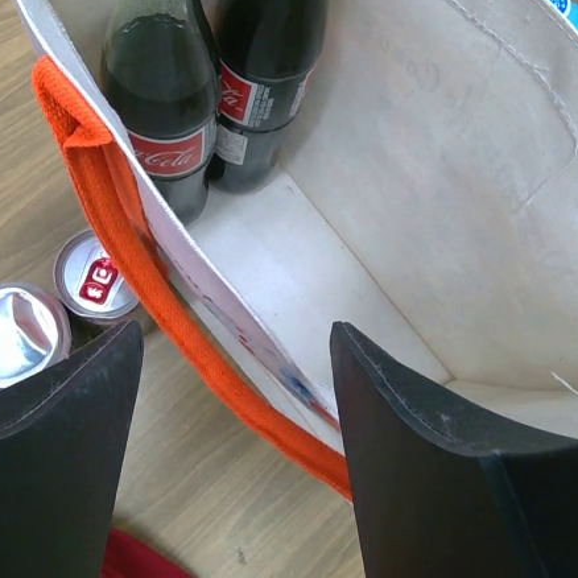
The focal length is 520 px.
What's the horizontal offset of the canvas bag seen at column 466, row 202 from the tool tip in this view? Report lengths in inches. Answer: right by 5.1 inches
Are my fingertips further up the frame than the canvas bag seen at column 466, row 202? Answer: no
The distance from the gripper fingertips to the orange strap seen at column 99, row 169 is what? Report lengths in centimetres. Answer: 9.9 centimetres
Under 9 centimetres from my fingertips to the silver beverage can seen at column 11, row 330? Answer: no
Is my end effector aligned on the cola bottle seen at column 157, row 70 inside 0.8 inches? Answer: no
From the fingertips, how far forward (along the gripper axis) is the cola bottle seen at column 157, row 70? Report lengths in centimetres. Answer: 12.7 centimetres
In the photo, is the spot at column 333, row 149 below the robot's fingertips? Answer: no
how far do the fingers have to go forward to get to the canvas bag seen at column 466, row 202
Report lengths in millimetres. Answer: 144 millimetres
